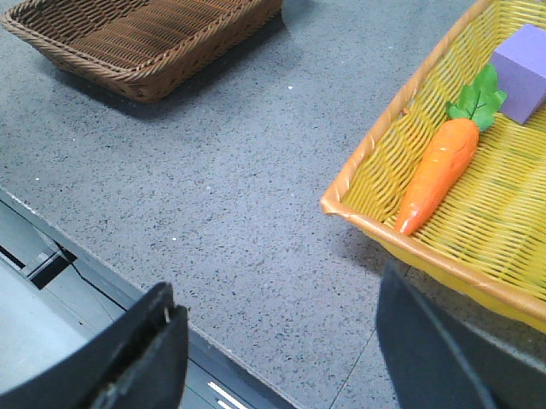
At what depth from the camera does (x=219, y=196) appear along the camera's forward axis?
39.3 centimetres

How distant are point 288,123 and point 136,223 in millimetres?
191

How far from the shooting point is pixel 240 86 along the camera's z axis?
1.648ft

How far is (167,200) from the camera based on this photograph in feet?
1.283

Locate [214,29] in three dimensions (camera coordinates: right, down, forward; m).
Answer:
(-0.061, -0.181, 0.463)

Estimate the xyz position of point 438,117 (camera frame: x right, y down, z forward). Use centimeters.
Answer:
(16.3, -7.5, 41.1)

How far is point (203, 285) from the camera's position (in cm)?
33.3

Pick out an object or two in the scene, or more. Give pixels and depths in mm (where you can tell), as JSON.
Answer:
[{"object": "purple block", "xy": [521, 60], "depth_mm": 391}, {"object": "yellow basket", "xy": [444, 256]}, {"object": "carrot", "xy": [438, 171], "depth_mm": 353}]

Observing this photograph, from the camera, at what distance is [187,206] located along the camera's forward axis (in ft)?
1.265

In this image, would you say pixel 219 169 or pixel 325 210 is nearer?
pixel 325 210

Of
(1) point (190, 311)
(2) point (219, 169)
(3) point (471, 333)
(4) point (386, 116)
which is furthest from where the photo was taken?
(2) point (219, 169)

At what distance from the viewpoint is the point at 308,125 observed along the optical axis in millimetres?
453

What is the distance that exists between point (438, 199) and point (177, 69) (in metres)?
0.298

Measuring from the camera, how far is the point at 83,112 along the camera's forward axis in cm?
48.0

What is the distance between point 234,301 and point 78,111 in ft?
1.003

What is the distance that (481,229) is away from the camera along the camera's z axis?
0.348 metres

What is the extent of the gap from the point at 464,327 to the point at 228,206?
0.310 m

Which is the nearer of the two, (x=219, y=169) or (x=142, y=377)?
(x=142, y=377)
